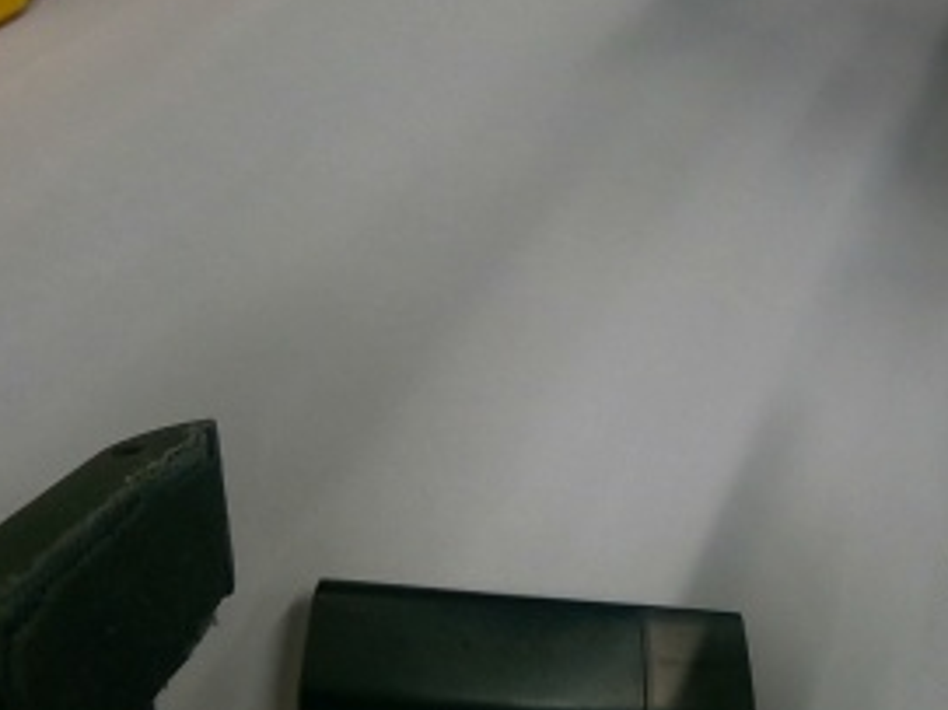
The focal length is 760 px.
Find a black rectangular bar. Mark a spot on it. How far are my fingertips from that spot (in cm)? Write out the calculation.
Where the fingertips would meet: at (597, 442), depth ~ 11.2 cm
Black rectangular bar: at (421, 652), depth ~ 9.8 cm
Forward = object depth - fingertip depth = 9.8 - 11.2 = -1.4 cm
Right of the fingertips ~ -2.4 cm
Down from the fingertips ~ 2.6 cm
Distance = sqrt(forward**2 + right**2 + down**2) = sqrt((-1.4)**2 + (-2.4)**2 + 2.6**2) = 3.8 cm
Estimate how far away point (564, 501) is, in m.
0.122
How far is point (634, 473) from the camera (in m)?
0.127
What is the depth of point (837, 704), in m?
0.112
